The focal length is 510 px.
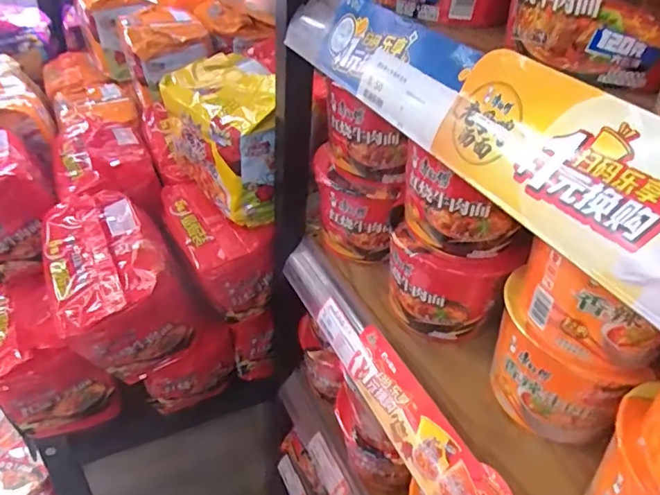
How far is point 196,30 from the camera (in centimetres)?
85.6

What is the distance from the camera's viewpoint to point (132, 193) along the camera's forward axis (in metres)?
0.704

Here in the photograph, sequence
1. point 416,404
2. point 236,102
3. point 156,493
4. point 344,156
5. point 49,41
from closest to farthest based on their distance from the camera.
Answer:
point 416,404
point 344,156
point 236,102
point 156,493
point 49,41

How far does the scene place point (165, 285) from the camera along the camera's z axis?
0.589 m

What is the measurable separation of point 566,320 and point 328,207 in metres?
0.291

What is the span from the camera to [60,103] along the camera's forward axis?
35.56 inches

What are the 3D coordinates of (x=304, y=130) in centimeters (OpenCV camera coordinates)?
(-2.9, -13.0, 57.0)

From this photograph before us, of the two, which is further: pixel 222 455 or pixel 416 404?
pixel 222 455

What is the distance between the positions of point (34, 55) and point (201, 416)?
2.804 feet

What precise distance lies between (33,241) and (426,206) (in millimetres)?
548

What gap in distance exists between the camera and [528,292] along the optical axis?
38.7 cm

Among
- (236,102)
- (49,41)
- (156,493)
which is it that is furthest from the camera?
(49,41)

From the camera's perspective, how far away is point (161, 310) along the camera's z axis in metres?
0.583

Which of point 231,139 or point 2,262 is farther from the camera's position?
point 2,262

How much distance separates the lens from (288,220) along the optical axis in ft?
2.113

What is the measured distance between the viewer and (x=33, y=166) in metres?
0.743

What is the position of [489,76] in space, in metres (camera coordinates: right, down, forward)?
(0.087, -0.093, 0.279)

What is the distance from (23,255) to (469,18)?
25.02 inches

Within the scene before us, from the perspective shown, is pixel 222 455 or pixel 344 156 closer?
pixel 344 156

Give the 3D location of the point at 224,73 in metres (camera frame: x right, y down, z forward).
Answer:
(-0.140, -0.232, 0.680)

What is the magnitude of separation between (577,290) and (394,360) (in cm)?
19.4

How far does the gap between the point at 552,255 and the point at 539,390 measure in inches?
4.86

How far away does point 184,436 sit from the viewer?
0.841m
